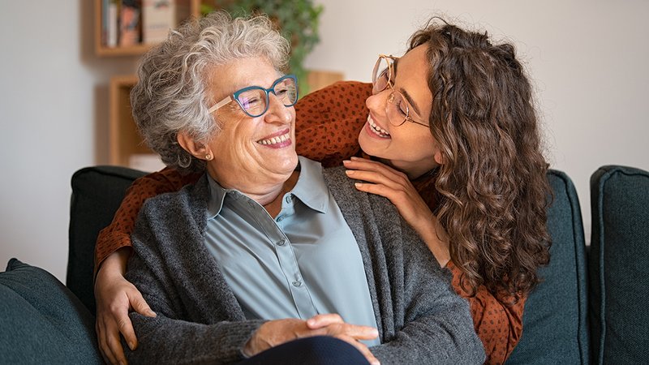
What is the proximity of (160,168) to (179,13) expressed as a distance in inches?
32.5

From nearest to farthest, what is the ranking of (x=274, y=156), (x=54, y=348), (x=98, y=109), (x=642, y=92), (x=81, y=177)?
(x=54, y=348), (x=274, y=156), (x=81, y=177), (x=642, y=92), (x=98, y=109)

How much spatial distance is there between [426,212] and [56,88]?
2.72 metres

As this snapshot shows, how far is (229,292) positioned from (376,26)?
7.07 feet

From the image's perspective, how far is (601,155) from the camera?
2.78 m

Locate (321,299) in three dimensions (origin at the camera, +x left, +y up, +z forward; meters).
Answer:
(0.01, -0.27, 1.60)

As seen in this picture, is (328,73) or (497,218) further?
(328,73)

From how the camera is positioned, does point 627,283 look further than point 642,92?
No

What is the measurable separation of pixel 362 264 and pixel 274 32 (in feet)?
2.15

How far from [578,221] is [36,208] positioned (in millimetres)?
2757

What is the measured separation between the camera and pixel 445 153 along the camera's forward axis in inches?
63.9

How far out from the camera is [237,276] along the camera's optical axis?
1.59 meters

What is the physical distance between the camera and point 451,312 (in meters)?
1.59

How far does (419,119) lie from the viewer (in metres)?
1.68

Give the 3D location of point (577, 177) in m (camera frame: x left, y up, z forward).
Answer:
(-1.02, 0.02, 2.84)

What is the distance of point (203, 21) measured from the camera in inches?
70.4

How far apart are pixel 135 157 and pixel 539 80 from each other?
2.18 metres

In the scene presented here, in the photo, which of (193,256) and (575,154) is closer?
(193,256)

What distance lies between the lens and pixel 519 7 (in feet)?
9.70

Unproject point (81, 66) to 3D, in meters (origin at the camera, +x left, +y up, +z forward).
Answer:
(1.37, 0.65, 3.99)

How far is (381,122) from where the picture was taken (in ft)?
5.71

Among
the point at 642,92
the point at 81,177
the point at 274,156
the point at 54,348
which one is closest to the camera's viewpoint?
the point at 54,348

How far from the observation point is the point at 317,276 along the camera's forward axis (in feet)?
5.24
